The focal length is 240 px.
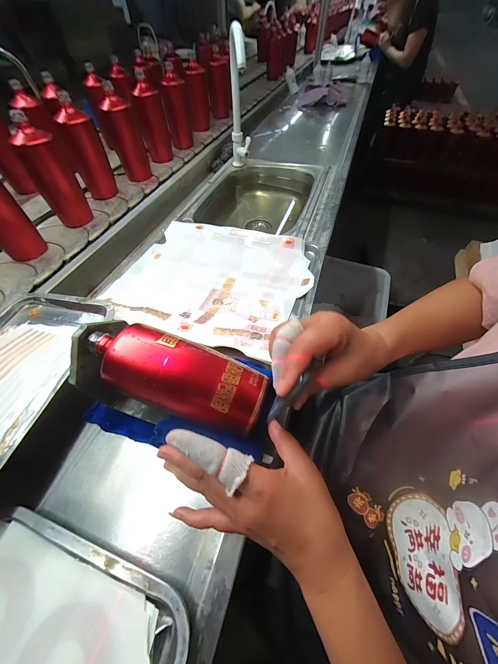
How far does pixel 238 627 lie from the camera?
620mm

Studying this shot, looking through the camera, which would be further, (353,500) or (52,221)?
(52,221)

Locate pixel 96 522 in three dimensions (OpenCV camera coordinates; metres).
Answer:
(-0.172, 0.216, 0.276)

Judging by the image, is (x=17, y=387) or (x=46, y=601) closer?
(x=46, y=601)

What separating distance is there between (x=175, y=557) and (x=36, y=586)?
0.136 m

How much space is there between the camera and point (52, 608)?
0.763ft

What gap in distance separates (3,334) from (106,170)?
1.742ft

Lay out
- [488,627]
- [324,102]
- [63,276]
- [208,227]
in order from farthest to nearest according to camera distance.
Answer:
[324,102] → [208,227] → [63,276] → [488,627]

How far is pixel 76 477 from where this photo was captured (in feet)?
1.006

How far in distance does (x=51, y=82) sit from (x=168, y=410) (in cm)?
104.0

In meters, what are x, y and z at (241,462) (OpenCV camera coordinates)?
(-0.006, 0.105, 0.197)

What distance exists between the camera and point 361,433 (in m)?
0.335

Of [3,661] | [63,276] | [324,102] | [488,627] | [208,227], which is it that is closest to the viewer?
[488,627]

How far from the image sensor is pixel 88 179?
66.9cm

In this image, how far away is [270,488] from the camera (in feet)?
0.629

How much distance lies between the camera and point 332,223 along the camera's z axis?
23.33 inches

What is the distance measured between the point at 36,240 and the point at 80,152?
10.71 inches

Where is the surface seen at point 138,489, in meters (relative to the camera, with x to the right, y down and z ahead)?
(-0.135, 0.192, 0.298)

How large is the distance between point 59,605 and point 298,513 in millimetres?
254

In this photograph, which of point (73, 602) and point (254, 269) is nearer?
point (73, 602)

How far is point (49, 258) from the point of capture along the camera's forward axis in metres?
0.540

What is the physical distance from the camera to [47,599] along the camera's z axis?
236 millimetres

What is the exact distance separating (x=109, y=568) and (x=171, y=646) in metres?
0.085
